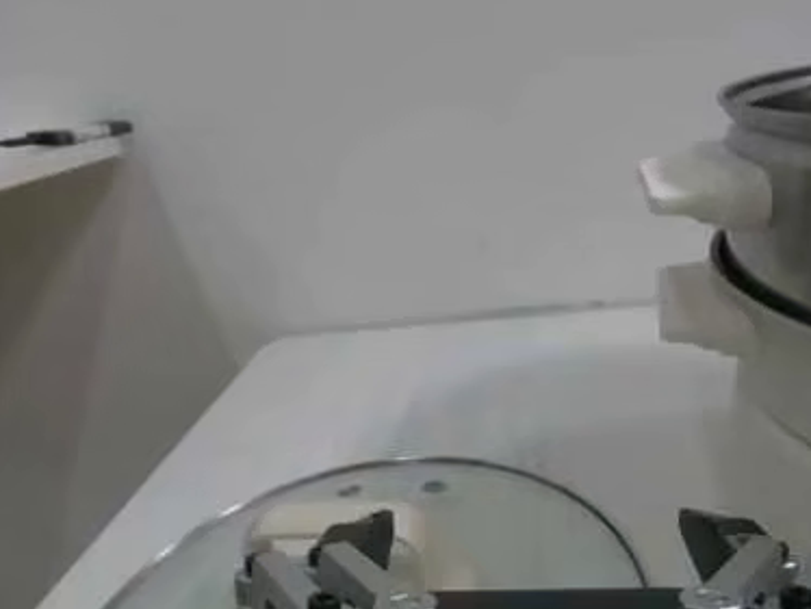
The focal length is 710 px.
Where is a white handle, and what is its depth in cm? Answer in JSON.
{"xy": [703, 183], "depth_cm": 27.5}
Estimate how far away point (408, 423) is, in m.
0.522
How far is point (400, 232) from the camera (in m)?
0.662
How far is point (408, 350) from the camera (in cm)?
64.3
